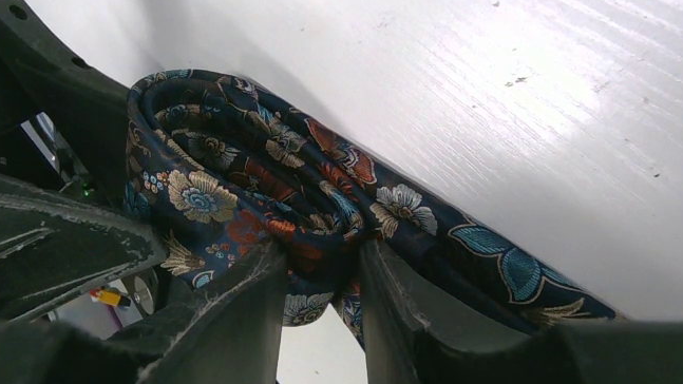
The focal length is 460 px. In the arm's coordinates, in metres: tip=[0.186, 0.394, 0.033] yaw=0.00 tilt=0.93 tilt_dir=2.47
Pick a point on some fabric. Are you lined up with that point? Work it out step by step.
Fabric: at (246, 175)
Where the gripper would land, going straight down: (323, 244)
Gap right in the image ≈ -0.044 m
Gap up in the image ≈ 0.013 m
Image right, in the arm's axes = (cos(yaw), sin(yaw)) = (cos(0.00), sin(0.00)) = (1.000, 0.000)
Image up, in the arm's axes = (-sin(yaw), cos(yaw)) = (0.000, 1.000)
Move = gap right * image right + gap up * image up = -0.044 * (1.000, 0.000) + 0.013 * (0.000, 1.000) = (-0.044, 0.013) m
Target = tip + move = (0.186, 0.394) + (-0.044, 0.013) = (0.142, 0.407) m
Length of the move = sqrt((-0.044)^2 + 0.013^2) = 0.046 m
Lined up (within 0.02 m)? 0.046 >= 0.02, so no
